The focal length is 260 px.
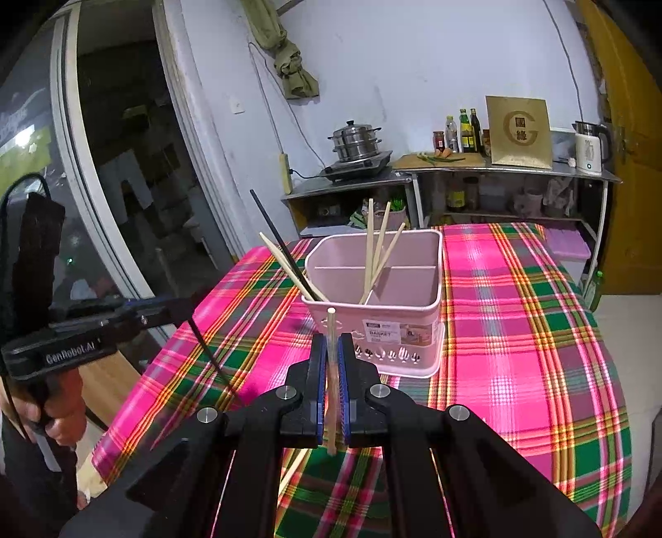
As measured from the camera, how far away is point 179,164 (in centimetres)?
241.2

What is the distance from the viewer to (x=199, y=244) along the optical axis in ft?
8.498

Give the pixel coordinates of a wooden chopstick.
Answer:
[331,372]

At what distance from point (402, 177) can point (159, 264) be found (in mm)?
2664

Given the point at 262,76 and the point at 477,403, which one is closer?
the point at 477,403

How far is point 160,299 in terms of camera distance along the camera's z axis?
14.6 cm

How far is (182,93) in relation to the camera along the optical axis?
0.884 m

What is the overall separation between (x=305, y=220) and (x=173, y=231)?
1.964 metres

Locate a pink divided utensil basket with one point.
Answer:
(384,301)

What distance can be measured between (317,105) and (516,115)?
1241mm

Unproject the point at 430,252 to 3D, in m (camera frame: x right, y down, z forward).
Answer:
(0.113, -0.019, 0.274)

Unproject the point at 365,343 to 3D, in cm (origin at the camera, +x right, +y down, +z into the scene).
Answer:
(3.8, 8.3, 27.3)

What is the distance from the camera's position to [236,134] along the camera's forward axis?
110.2 centimetres

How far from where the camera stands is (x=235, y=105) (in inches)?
41.82

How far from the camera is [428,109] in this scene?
3.915 ft

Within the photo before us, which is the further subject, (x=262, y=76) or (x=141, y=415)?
(x=262, y=76)

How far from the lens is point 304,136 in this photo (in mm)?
1517

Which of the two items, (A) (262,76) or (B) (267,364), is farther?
(A) (262,76)

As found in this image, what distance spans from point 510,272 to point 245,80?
148.8 centimetres
